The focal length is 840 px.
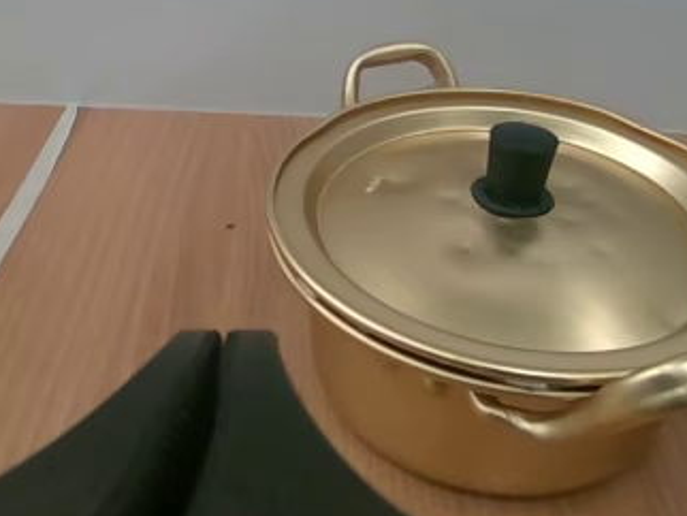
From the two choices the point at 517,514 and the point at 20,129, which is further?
the point at 20,129

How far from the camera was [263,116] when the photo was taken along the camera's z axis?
49.1 centimetres

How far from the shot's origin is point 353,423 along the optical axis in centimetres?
29.2

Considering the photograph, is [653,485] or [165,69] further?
[165,69]

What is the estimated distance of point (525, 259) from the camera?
0.26 meters

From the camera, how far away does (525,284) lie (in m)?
0.26

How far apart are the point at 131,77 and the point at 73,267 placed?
0.16 metres

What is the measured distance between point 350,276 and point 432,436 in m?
0.06

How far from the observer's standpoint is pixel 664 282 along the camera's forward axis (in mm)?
263

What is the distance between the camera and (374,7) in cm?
45.2

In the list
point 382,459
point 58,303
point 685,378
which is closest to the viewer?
point 685,378

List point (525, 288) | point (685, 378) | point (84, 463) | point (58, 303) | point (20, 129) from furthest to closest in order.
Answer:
point (20, 129), point (58, 303), point (525, 288), point (685, 378), point (84, 463)

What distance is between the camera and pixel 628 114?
49.4cm

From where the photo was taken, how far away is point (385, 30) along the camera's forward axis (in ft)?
1.51

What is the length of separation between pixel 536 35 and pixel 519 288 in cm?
25.4

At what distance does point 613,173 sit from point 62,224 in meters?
0.25

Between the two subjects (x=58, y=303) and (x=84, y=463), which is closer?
(x=84, y=463)

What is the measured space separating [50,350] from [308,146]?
12.9 cm

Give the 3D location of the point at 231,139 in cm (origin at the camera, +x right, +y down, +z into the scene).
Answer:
(-6.4, -6.8, 46.8)

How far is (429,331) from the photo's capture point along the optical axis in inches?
9.47

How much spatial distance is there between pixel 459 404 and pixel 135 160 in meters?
0.26

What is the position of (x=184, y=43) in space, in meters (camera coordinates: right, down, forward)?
(-0.092, -0.123, 0.466)

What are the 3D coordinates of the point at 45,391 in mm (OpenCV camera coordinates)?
(-110, 49, 310)
